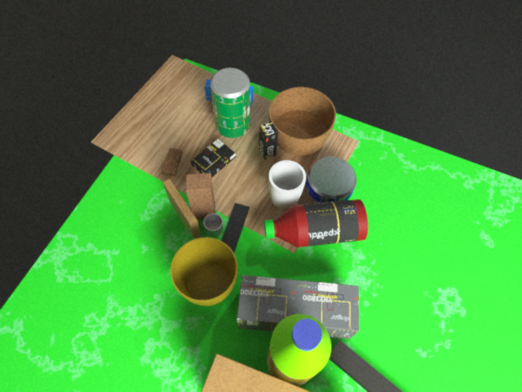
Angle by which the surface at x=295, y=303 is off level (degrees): 0°
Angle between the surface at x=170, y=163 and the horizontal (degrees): 0°
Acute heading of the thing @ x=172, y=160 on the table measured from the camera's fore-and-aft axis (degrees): 8°
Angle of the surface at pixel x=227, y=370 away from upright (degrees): 90°
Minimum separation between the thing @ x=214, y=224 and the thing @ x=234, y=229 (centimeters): 0.4 cm
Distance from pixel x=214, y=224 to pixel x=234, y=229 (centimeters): 3.6 cm
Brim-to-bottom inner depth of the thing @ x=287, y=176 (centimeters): 6.6 cm
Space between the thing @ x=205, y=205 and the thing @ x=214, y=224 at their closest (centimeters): 0.5 cm
